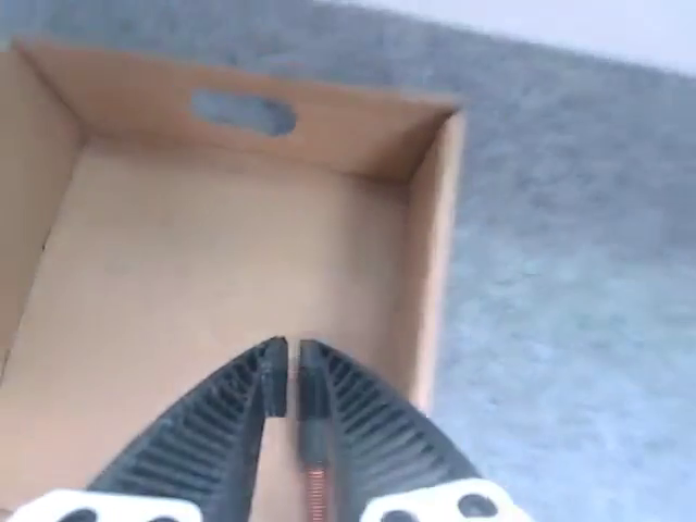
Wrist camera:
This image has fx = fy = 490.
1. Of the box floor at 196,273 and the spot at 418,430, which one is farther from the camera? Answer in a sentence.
From the camera's viewpoint, the farther of the spot at 418,430 and the box floor at 196,273 is the box floor at 196,273.
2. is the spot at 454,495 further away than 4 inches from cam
No
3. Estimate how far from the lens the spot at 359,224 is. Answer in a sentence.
The camera is separated from the spot at 359,224 by 9.9 inches.
